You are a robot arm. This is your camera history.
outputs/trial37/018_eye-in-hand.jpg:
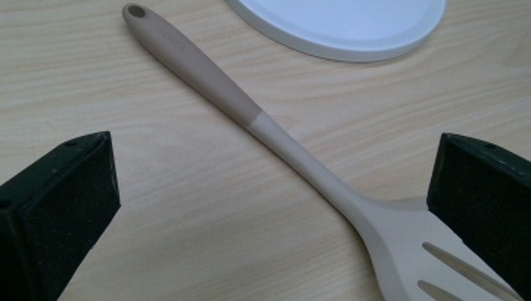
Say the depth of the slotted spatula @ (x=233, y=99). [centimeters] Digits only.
19.3

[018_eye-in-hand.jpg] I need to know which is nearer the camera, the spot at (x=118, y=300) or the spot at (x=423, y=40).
spot at (x=118, y=300)

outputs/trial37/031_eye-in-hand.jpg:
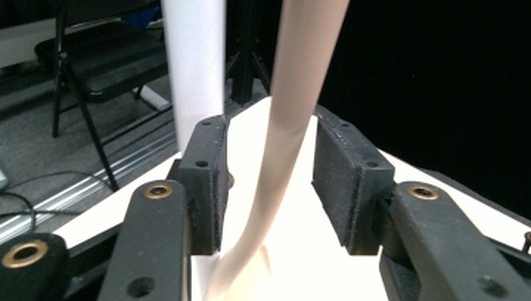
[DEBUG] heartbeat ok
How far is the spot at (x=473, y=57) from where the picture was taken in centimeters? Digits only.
108.1

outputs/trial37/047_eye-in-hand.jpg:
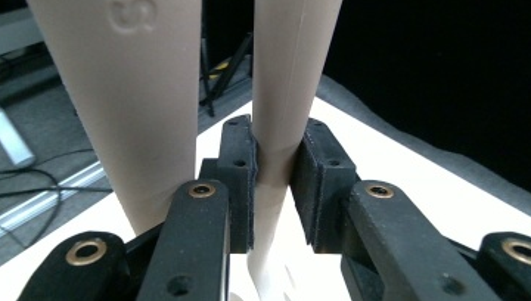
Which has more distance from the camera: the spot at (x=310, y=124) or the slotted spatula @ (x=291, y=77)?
spot at (x=310, y=124)

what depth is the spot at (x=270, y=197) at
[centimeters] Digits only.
11.2

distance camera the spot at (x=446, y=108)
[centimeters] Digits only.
126.9

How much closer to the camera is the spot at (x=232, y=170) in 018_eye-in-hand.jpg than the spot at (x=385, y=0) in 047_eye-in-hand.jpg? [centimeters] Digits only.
98.6

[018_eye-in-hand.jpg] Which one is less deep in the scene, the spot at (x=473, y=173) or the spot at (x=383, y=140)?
spot at (x=473, y=173)

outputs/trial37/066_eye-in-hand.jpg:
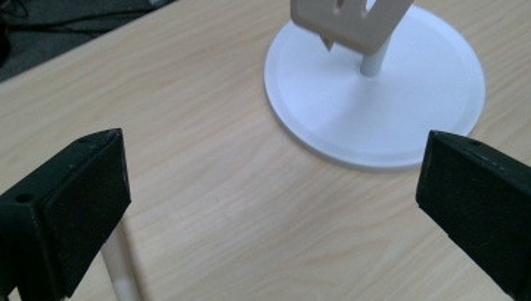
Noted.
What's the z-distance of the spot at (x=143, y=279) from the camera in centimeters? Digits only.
25.5

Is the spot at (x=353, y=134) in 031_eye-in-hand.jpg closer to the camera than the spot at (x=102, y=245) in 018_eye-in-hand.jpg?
Yes.

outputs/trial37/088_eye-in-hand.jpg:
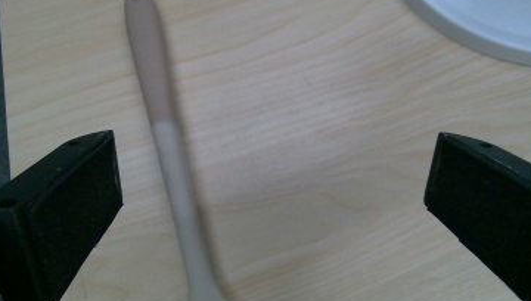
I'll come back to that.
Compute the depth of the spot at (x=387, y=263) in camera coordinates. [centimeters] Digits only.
17.5

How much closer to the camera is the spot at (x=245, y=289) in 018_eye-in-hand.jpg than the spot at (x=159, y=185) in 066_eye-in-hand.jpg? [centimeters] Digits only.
12.7

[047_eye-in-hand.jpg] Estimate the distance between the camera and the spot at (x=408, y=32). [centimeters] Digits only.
118.7

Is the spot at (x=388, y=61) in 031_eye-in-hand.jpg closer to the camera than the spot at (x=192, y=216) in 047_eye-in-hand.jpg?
No.

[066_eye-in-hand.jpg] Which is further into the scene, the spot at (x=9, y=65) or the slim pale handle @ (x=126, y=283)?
spot at (x=9, y=65)

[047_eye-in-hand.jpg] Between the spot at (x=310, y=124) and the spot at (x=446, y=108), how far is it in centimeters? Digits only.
135.8

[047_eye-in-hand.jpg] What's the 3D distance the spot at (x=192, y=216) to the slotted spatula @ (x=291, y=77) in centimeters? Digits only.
4.0

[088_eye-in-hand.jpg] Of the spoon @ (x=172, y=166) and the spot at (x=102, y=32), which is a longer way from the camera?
spot at (x=102, y=32)

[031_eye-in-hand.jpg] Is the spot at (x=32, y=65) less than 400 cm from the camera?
Yes.

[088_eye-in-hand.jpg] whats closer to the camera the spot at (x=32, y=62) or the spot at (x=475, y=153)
spot at (x=475, y=153)

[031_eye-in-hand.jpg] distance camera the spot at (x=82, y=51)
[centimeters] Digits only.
110.4

